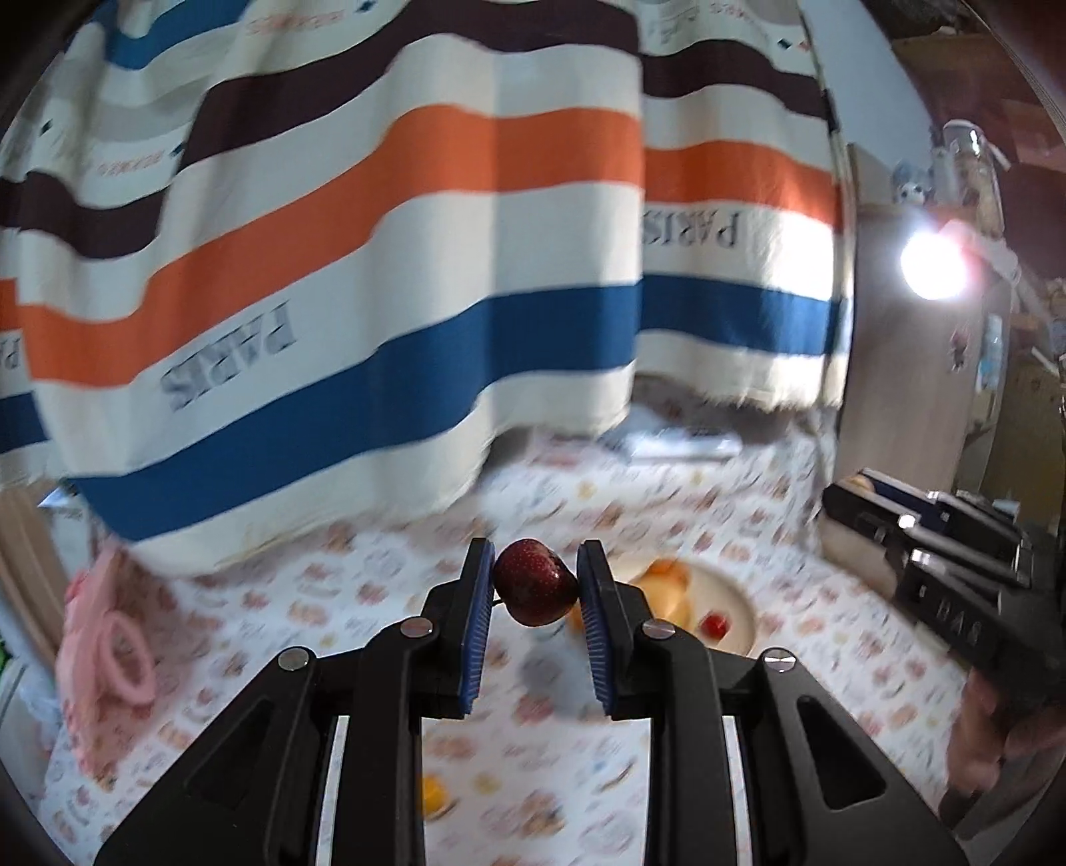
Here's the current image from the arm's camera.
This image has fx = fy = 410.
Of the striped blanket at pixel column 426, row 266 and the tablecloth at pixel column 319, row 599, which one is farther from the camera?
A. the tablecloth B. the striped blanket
A
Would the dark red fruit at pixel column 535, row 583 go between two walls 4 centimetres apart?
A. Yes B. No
A
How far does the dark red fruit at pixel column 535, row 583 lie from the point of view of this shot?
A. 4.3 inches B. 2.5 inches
A
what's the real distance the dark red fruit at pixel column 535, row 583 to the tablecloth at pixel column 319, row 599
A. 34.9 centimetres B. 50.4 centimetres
A
